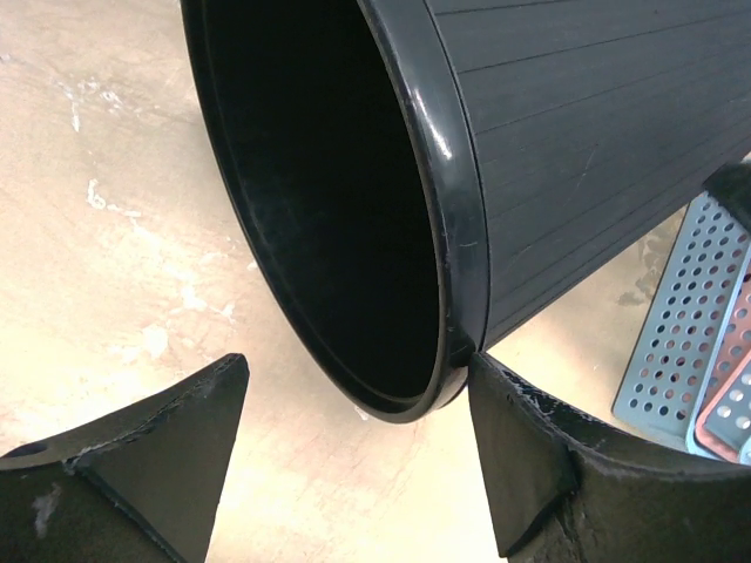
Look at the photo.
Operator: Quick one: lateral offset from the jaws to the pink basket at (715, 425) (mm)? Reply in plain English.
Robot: The TCP must translate sideways to align with the pink basket at (715, 425), by 258 millimeters to the right.
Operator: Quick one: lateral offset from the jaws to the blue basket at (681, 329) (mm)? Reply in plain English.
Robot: The TCP must translate sideways to align with the blue basket at (681, 329), by 272 millimeters to the right.
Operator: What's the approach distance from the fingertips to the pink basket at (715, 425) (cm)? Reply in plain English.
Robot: In the pointing direction, the distance still to close between the jaws and the pink basket at (715, 425) is 6.7 centimeters.
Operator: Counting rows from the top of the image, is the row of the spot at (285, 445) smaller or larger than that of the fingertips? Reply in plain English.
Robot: The row number is larger for the spot at (285, 445).
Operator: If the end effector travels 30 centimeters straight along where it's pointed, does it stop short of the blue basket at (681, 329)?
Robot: Nope.
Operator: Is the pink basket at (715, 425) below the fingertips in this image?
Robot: Yep.
